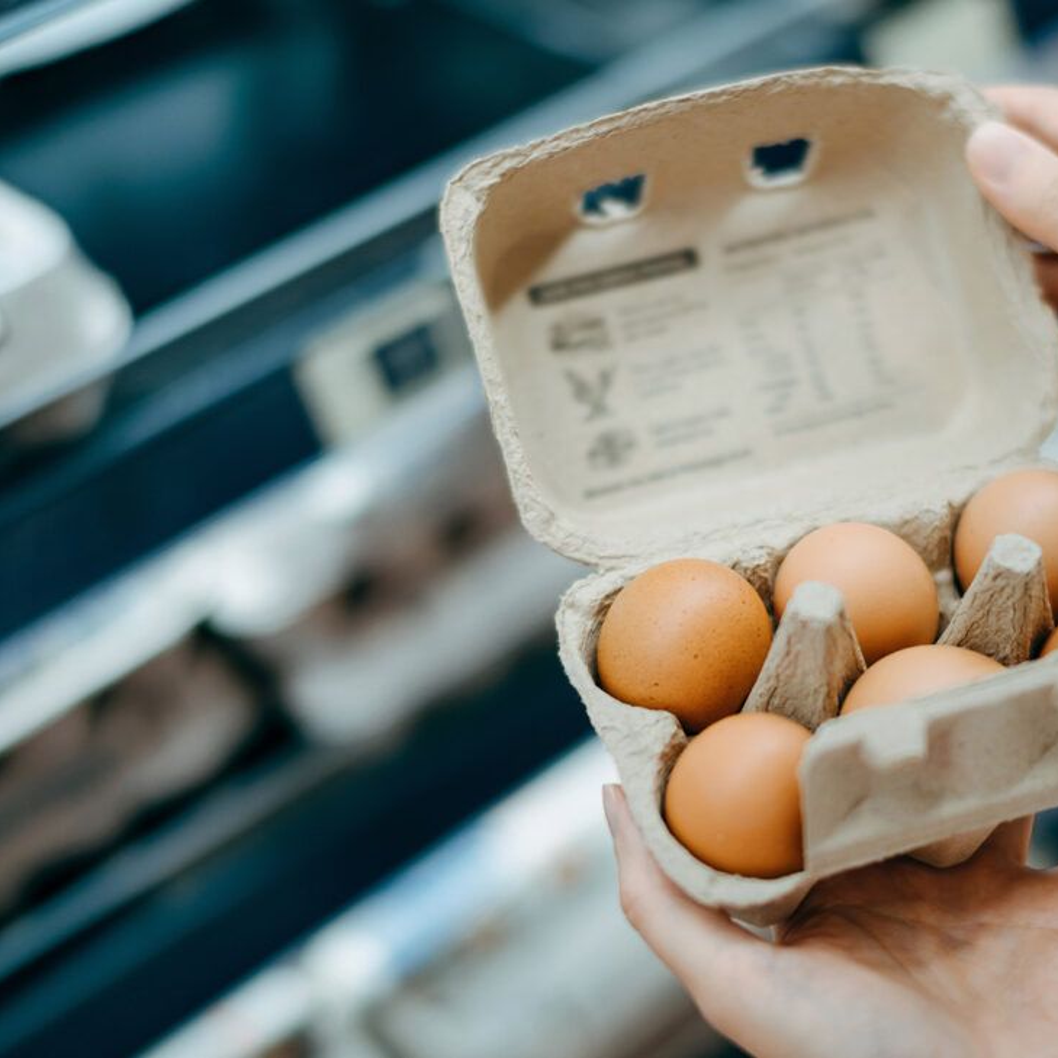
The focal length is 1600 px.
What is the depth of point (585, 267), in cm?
43.2
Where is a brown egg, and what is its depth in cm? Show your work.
Position in the image: (684, 640)
Edge pixels: (597, 671), (767, 613)
Size in the image = √((767 − 597)² + (671 − 613)²) = 180 px
Actual size ≈ 4.2 cm
Distance = focal length × actual size / size in the image = 1600 × 4.2 / 180 = 37.3 cm
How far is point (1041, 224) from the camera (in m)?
0.418
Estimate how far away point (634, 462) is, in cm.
42.5
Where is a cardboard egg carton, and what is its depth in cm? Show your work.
Position in the image: (796, 415)
Edge pixels: (607, 121), (1035, 806)
Size in the image = √((1035 − 607)² + (806 − 121)²) = 808 px
Actual size ≈ 21.4 cm
Distance = focal length × actual size / size in the image = 1600 × 21.4 / 808 = 42.4 cm
